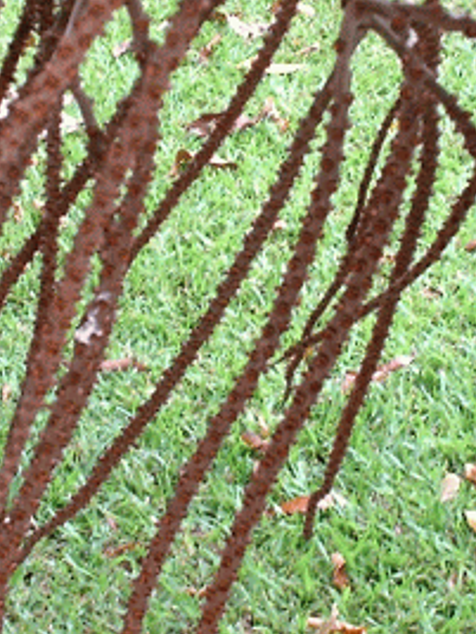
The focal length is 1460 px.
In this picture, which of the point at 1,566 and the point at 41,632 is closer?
the point at 1,566

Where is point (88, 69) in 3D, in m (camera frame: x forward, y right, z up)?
(3.72, -0.38, 0.64)

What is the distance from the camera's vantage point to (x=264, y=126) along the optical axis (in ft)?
11.4

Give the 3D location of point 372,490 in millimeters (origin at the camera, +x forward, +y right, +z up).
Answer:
(2410, 220, -281)

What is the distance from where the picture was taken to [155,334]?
277 cm

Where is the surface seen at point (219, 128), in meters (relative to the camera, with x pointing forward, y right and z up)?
(1.02, -0.01, 0.13)

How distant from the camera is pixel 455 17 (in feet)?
2.73

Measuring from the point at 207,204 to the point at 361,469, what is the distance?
91 centimetres

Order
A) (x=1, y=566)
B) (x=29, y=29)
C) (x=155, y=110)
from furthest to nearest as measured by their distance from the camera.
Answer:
(x=29, y=29) → (x=1, y=566) → (x=155, y=110)

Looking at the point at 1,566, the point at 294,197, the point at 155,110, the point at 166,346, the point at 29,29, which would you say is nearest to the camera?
the point at 155,110

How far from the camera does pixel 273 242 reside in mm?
3095

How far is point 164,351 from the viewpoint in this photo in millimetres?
2724

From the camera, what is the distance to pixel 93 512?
94.4 inches

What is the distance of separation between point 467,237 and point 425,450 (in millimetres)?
758

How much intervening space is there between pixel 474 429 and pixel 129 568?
65 centimetres

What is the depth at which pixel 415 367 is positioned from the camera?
269 centimetres

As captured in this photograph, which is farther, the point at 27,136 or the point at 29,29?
the point at 29,29

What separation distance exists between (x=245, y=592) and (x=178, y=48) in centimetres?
172

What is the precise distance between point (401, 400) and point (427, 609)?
50cm

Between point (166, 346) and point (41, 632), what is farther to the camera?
point (166, 346)

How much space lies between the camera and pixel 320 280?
292cm

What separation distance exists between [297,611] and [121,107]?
152cm

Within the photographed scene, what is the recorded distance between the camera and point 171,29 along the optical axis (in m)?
0.60
